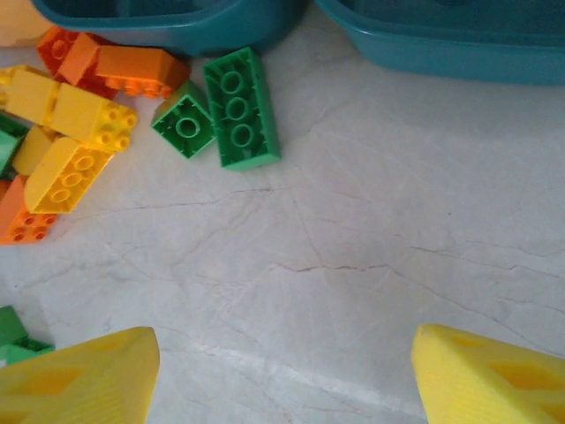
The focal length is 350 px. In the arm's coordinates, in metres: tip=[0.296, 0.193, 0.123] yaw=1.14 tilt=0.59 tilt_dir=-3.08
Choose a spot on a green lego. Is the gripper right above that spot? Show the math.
Green lego: at (236, 83)
Where the gripper would land: (342, 283)
Gap right in the image ≈ -0.057 m
Gap up in the image ≈ 0.119 m
Image right, in the arm's axes = (cos(yaw), sin(yaw)) = (cos(1.14), sin(1.14)) = (0.418, 0.909)
Image up, in the arm's axes = (-sin(yaw), cos(yaw)) = (-0.909, 0.418)
Move = gap right × image right + gap up × image up = -0.057 × (0.418, 0.909) + 0.119 × (-0.909, 0.418) = (-0.132, -0.002) m
Goal = tip + move = (0.296, 0.193) + (-0.132, -0.002) = (0.164, 0.191) m
Distance to move = √((-0.132)² + (-0.002)²) = 0.132 m
Lined up (within 0.02 m)? 0.132 ≥ 0.02, so no
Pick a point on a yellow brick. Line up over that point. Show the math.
Yellow brick: at (71, 165)
Where the gripper would land: (342, 283)
Gap right in the image ≈ -0.179 m
Gap up in the image ≈ 0.077 m
Image right, in the arm's axes = (cos(yaw), sin(yaw)) = (cos(1.14), sin(1.14)) = (0.418, 0.909)
Image up, in the arm's axes = (-sin(yaw), cos(yaw)) = (-0.909, 0.418)
Move = gap right × image right + gap up × image up = -0.179 × (0.418, 0.909) + 0.077 × (-0.909, 0.418) = (-0.145, -0.131) m
Goal = tip + move = (0.296, 0.193) + (-0.145, -0.131) = (0.151, 0.062) m
Distance to move = √((-0.145)² + (-0.131)²) = 0.195 m
Lined up already (within 0.02 m)? 0.195 ≥ 0.02, so no
